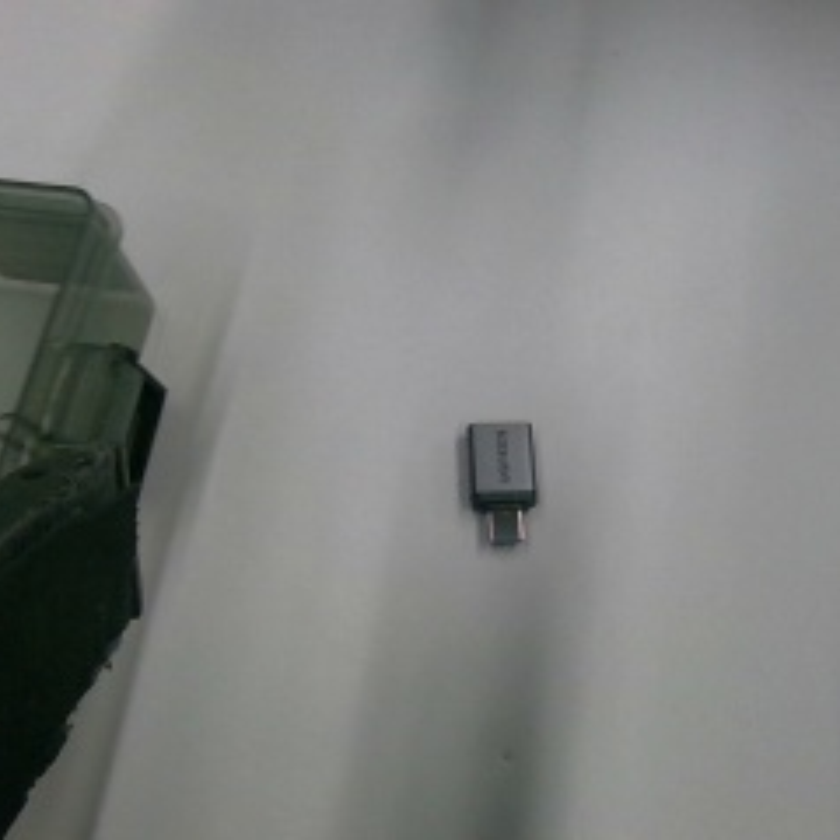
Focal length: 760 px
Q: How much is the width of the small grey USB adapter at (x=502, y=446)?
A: 1.3 cm
